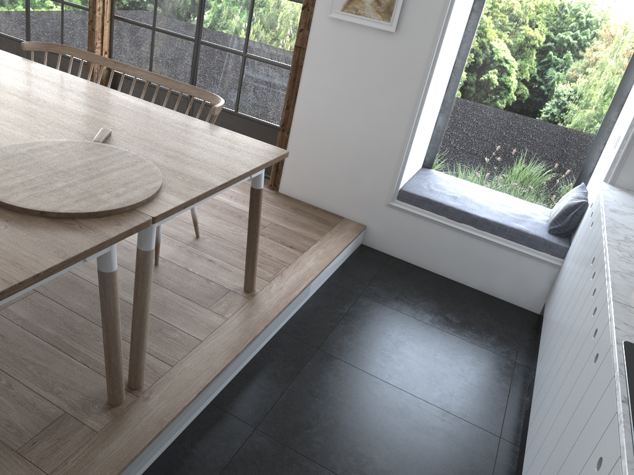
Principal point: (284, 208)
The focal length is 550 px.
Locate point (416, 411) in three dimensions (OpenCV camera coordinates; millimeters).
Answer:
(578, 891, 2394)

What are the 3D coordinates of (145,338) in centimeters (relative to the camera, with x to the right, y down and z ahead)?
(-50, 47, 198)

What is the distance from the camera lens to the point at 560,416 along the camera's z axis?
1810mm

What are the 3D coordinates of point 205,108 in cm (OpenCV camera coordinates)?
(-61, -76, 415)

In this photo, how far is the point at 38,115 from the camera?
2.30 meters

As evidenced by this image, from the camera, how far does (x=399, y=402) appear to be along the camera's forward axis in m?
2.43

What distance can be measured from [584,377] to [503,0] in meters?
2.55

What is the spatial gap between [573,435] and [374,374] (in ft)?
3.53

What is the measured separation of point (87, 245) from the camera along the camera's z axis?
148 cm

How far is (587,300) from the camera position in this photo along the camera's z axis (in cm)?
209

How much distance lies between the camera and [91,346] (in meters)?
2.19

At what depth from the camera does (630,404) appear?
50.5 inches

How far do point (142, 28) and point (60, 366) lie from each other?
115 inches

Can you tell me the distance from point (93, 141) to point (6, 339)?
0.85m

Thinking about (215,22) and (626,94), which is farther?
(215,22)

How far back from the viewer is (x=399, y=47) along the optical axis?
321 cm

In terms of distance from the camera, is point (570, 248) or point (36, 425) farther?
point (570, 248)

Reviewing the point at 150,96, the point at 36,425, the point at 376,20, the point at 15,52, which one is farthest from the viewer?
the point at 15,52

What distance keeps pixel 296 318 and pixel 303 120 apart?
4.63 feet

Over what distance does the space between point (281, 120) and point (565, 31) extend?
6.02 ft

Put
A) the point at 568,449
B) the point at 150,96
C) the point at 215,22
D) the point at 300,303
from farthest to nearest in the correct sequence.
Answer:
the point at 150,96, the point at 215,22, the point at 300,303, the point at 568,449

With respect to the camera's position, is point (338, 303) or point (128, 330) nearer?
point (128, 330)

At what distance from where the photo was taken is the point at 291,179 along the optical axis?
12.6 ft
